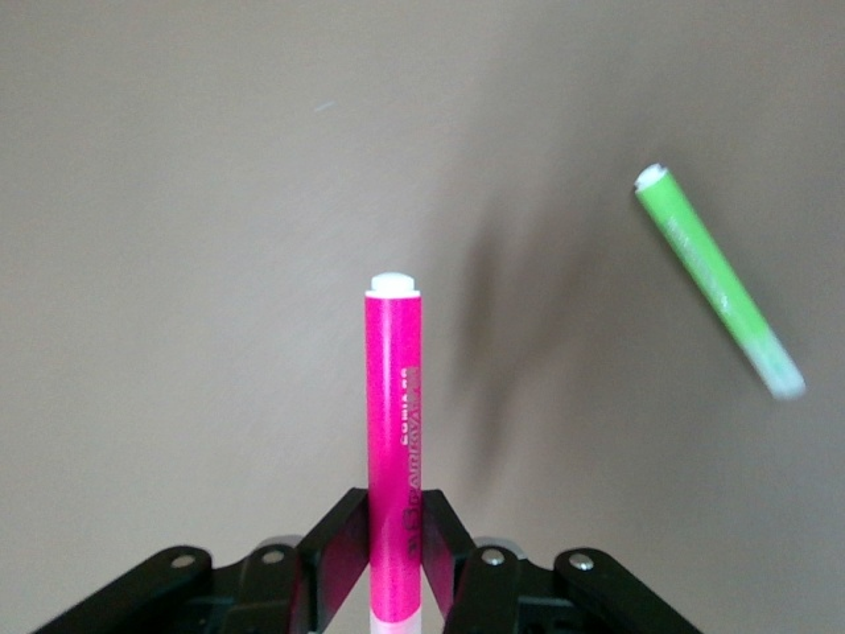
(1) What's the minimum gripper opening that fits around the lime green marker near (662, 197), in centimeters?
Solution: 1.6 cm
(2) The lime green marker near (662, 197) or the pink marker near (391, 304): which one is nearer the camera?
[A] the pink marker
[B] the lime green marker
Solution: A
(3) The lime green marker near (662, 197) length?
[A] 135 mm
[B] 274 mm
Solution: A
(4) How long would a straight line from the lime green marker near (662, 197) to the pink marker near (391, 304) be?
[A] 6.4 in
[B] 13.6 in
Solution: A
